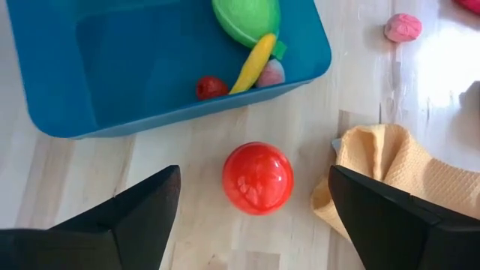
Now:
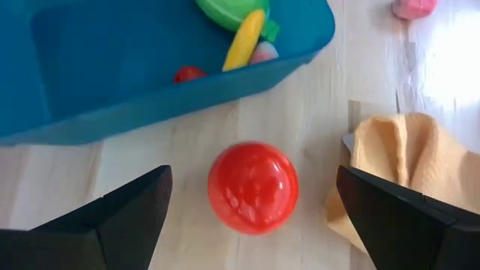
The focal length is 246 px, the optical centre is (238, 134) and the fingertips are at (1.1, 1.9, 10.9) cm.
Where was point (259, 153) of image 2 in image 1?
[264, 152]
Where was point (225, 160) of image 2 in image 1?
[237, 156]
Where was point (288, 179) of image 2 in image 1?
[285, 174]
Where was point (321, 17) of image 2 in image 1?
[321, 48]
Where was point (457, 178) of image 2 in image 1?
[421, 180]
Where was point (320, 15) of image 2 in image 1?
[320, 46]
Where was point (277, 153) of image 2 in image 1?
[278, 152]
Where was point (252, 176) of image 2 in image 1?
[258, 170]
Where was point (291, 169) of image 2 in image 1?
[288, 166]
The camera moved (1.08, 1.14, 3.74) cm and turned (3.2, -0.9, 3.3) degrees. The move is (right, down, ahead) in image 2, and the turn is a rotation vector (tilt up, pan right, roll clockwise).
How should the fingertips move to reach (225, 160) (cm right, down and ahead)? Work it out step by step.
Same point in image 1: (237, 156)
Lens distortion: small
Without the rotation = (237, 156) rotated by (-3.2, 0.9, -3.3) degrees = (243, 170)
Parallax in x = 243 - 225 = 18 px
Pixels from centre = 243 - 238 = 5 px
Depth = (focal length · move right - pixels from centre · move ahead) / parallax = (246 · 1.08 - 5 · 3.74) / 18 = (265.68 - 18.7) / 18 = 246.98 / 18 = 13.7 cm
Right of the camera = (x - centre x) · depth / focal length = (225 - 238) · 13.7 / 246 = -0.7 cm
Down from the camera = (y - centre y) · depth / focal length = (160 - 134) · 13.7 / 246 = 1.4 cm
Offset = (right, down, depth) - fingertips = (-0.7, 1.4, 13.7) - (1.1, 1.9, 10.9) = (-1.8, -0.5, 2.8) cm
Between the fingers? no
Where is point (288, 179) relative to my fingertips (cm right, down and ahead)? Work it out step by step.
Same point in image 1: (285, 174)
Lens distortion: small
Without the rotation = (285, 174) rotated by (-3.2, 0.9, -3.3) degrees = (292, 185)
Parallax in y = 185 - 179 = 6 px, too small to triangulate
Depth ≈ 13.6 cm
Right of the camera = (x - centre x) · depth / focal length = (288 - 238) · 13.6 / 246 = 2.8 cm
Down from the camera = (y - centre y) · depth / focal length = (179 - 134) · 13.6 / 246 = 2.5 cm
Offset = (right, down, depth) - fingertips = (2.8, 2.5, 13.6) - (1.1, 1.9, 10.9) = (1.7, 0.6, 2.7) cm
Between the fingers? no
